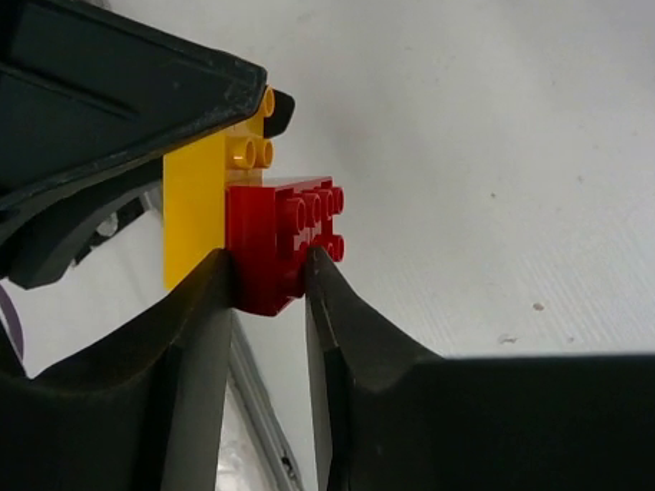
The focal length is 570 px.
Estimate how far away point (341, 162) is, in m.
0.399
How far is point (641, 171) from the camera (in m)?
0.305
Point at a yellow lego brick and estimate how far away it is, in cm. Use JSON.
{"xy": [198, 171], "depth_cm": 15.8}
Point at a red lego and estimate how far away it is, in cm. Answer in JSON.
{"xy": [281, 218], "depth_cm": 15.1}
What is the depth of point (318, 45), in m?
0.408
